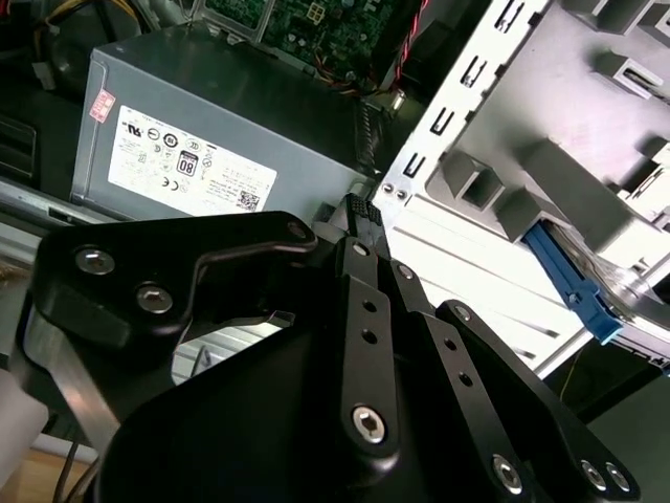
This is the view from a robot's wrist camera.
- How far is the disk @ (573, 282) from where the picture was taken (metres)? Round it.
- 0.29 metres
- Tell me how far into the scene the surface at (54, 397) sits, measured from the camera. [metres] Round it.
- 0.08 metres
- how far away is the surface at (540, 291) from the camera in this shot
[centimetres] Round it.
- 44 centimetres
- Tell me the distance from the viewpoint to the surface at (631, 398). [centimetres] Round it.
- 172 centimetres
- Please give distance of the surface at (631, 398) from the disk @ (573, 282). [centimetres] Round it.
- 190 centimetres
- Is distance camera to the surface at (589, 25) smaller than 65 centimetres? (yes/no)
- yes
